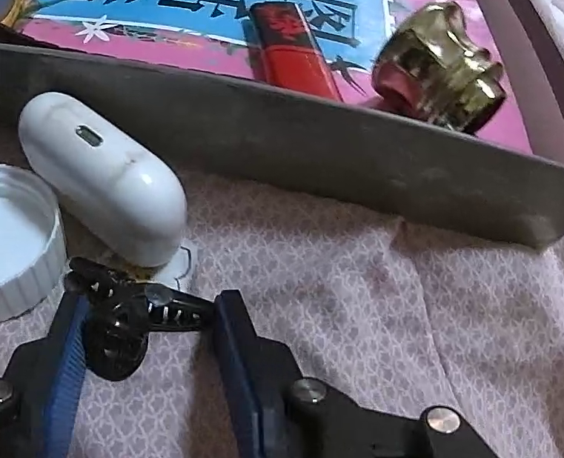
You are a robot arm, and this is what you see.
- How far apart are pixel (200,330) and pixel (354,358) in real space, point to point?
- Straight line: 0.043 m.
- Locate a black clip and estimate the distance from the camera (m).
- (130,322), 0.106 m
